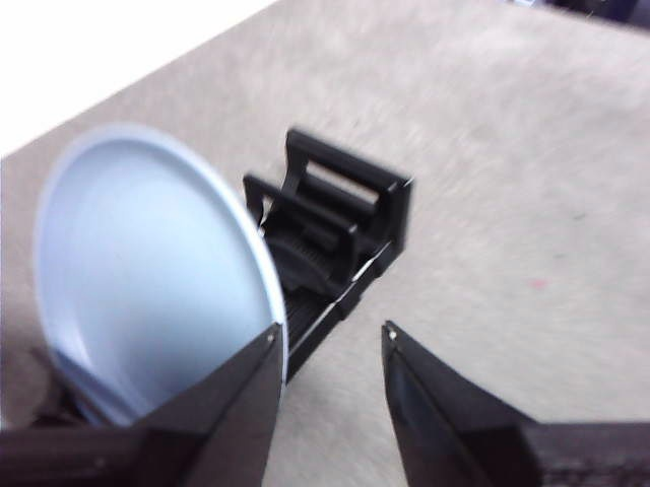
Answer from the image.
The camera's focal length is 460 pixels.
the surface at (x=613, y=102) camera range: 52.2 cm
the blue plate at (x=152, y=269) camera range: 27.6 cm
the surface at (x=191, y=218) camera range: 25.4 cm
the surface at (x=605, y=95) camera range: 53.2 cm
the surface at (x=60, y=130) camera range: 52.9 cm
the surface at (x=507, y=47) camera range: 61.0 cm
